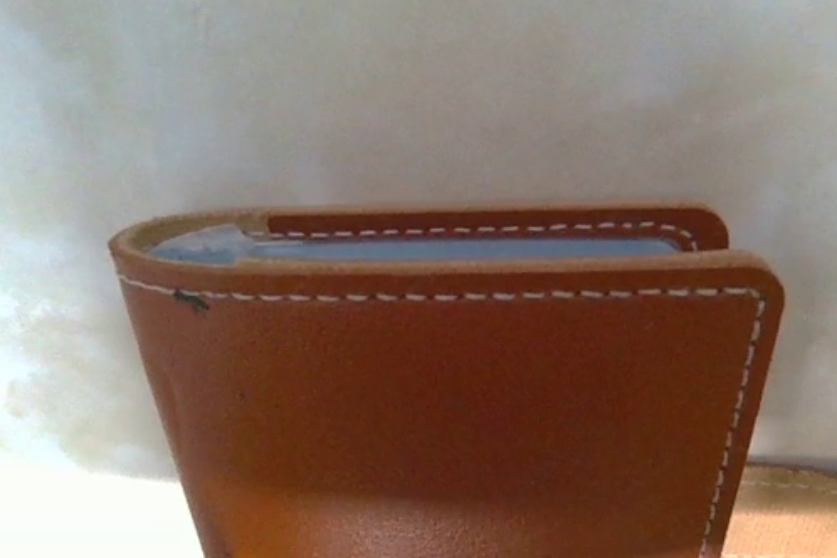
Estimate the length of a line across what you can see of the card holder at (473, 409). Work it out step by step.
Real span ≈ 7.2 cm
Edge pixels: (182, 483), (738, 483)
Span in pixels = 738 - 182 = 556 px
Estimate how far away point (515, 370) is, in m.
0.074
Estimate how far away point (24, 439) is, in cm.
10.6
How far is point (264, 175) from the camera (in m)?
0.084
